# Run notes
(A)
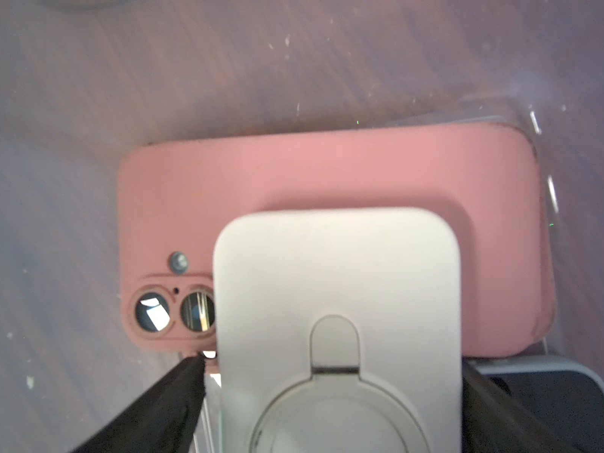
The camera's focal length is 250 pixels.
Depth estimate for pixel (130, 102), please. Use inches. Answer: 4.8
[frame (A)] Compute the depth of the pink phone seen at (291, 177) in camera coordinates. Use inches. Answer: 3.5
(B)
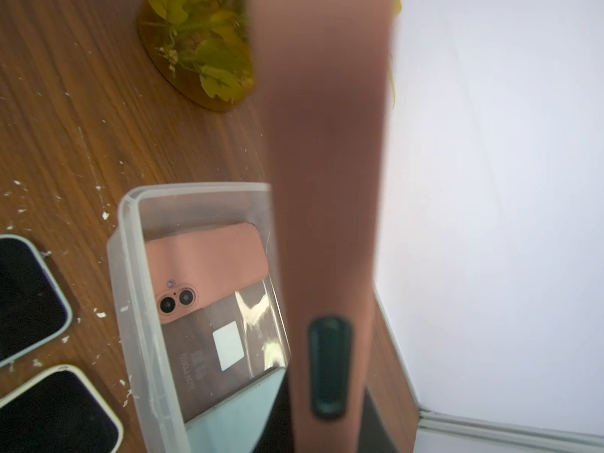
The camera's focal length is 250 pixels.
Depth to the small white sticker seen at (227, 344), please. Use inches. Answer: 12.2
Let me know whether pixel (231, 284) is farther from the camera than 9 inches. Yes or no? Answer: yes
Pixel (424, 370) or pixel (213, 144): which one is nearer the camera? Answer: pixel (213, 144)
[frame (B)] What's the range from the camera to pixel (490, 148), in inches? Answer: 16.5
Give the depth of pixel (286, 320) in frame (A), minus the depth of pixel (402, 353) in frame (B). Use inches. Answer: -21.3
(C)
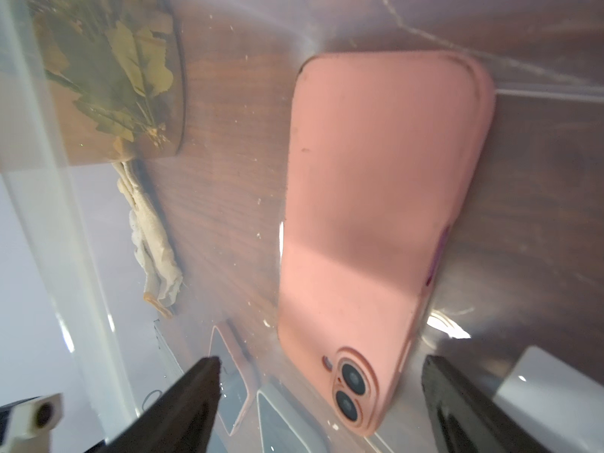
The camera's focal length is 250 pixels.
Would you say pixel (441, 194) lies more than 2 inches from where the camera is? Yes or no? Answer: yes
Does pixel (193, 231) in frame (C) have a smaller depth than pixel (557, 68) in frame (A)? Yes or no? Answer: no
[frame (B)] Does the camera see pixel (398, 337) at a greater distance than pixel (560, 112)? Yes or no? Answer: yes
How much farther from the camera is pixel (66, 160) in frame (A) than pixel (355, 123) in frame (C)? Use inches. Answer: 1.4
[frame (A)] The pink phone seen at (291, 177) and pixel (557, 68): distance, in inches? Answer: 4.8
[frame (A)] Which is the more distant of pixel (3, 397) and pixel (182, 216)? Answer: pixel (3, 397)
